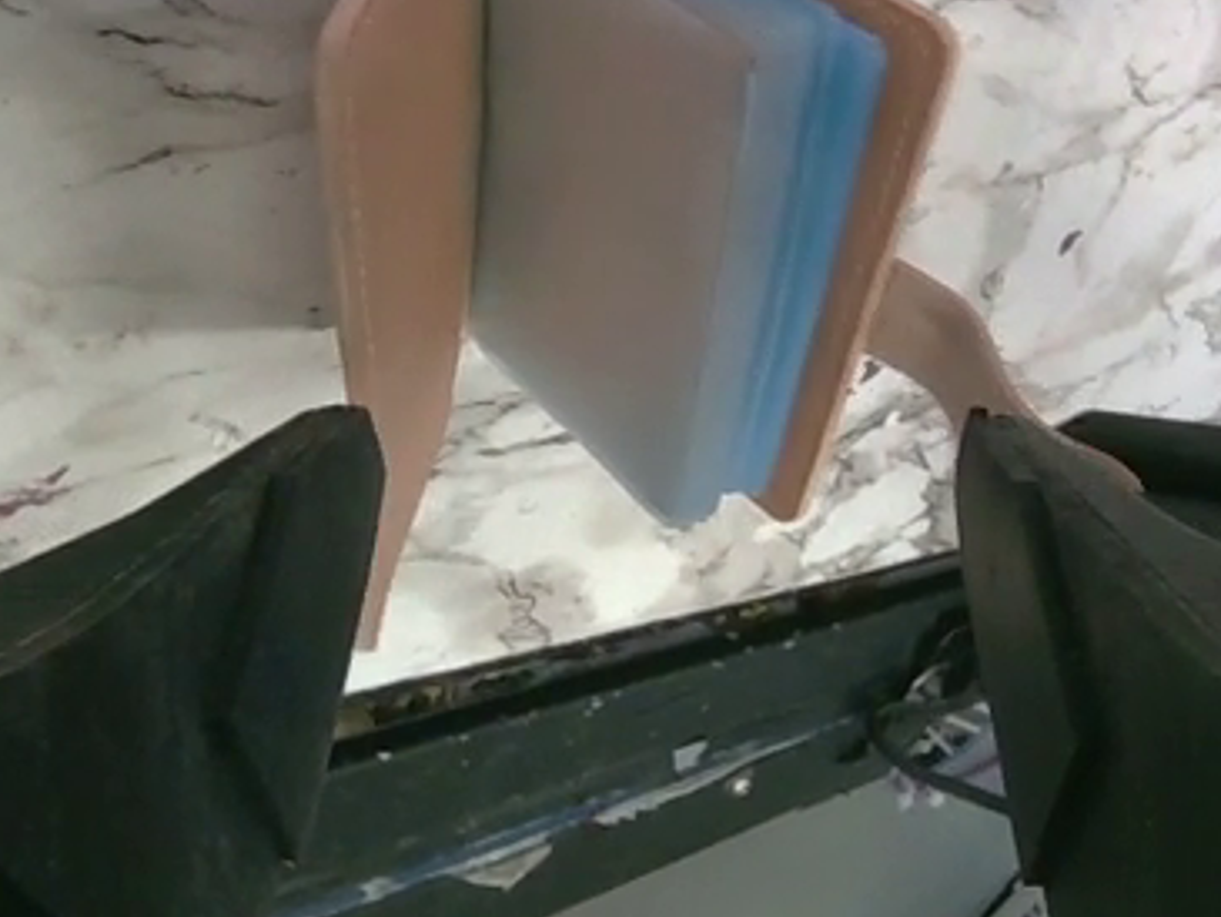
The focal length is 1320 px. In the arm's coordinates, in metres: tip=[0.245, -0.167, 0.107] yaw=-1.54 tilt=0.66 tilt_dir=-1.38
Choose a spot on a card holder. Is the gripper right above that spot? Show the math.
Card holder: at (403, 58)
Going straight down, the gripper lands at: (410, 166)
Error right in the picture: about 0.002 m
Error up in the picture: about 0.019 m
Picture right, in the arm's axes = (cos(yaw), sin(yaw)) = (cos(-1.54), sin(-1.54)) = (0.031, -1.000)
Picture up, in the arm's axes = (-sin(yaw), cos(yaw)) = (1.000, 0.031)
Move = error right * picture right + error up * picture up = 0.002 * (0.031, -1.000) + 0.019 * (1.000, 0.031) = (0.019, -0.001) m
Goal = tip + move = (0.245, -0.167) + (0.019, -0.001) = (0.264, -0.168) m
Distance to move = sqrt(0.019^2 + (-0.001)^2) = 0.019 m
Lined up (within 0.02 m)? 0.019 < 0.02, so yes
